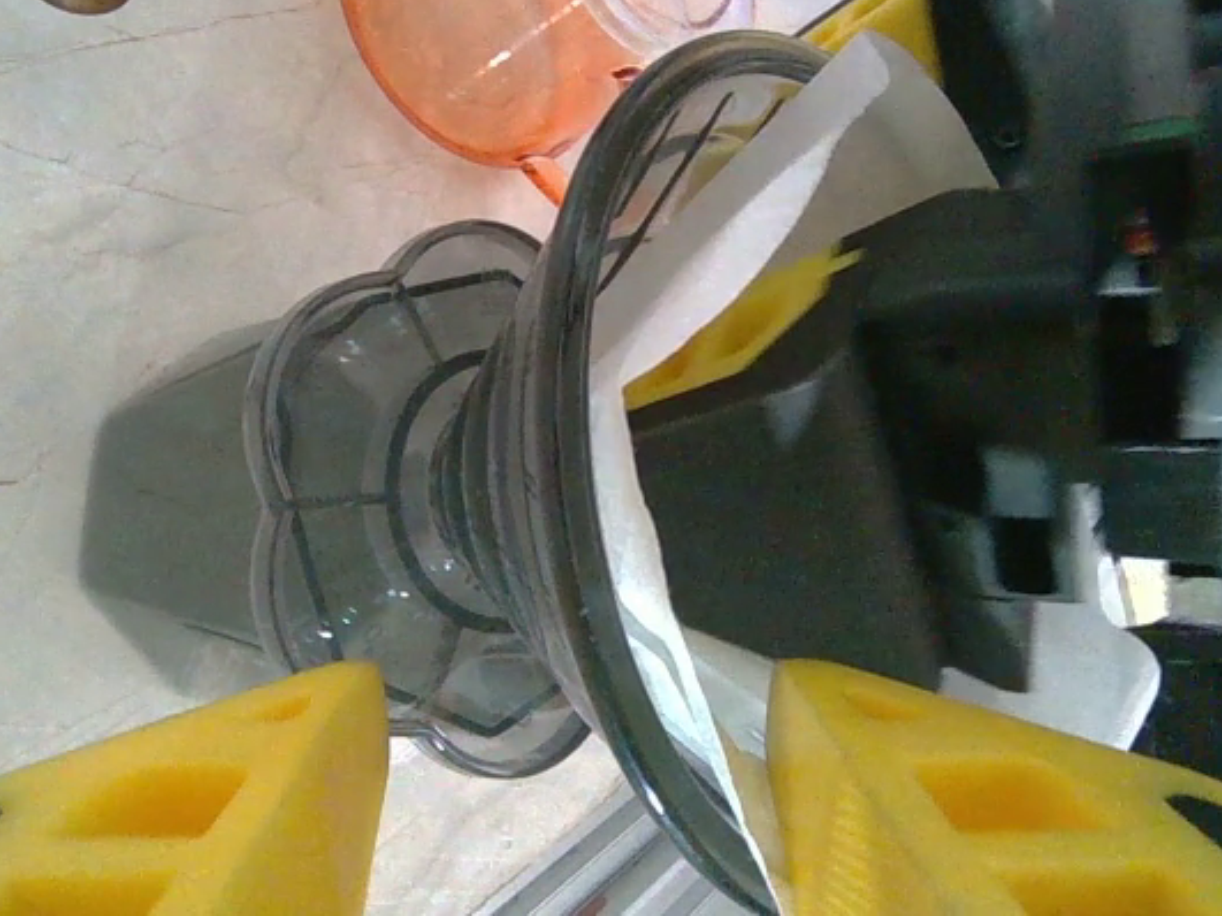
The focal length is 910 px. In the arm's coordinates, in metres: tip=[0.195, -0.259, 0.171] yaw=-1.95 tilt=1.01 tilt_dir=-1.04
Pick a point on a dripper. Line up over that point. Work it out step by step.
Dripper: pixel (364, 502)
Spot straight below the gripper: (576, 708)
Error right in the image ≈ 0.007 m (as if seen from straight overhead; perspective puts the point's pixel left of the landing spot)
Error up in the image ≈ 0.028 m
Image right, in the arm's axes = (cos(yaw), sin(yaw)) = (cos(-1.95), sin(-1.95)) = (-0.370, -0.929)
Image up, in the arm's axes = (-sin(yaw), cos(yaw)) = (0.929, -0.370)
Move = error right × image right + error up × image up = 0.007 × (-0.370, -0.929) + 0.028 × (0.929, -0.370) = (0.023, -0.017) m
Target = tip + move = (0.195, -0.259) + (0.023, -0.017) = (0.218, -0.276) m
Length of the move = √(0.023² + (-0.017)²) = 0.029 m
Lined up before moving (within 0.02 m)? 0.029 ≥ 0.02, so no
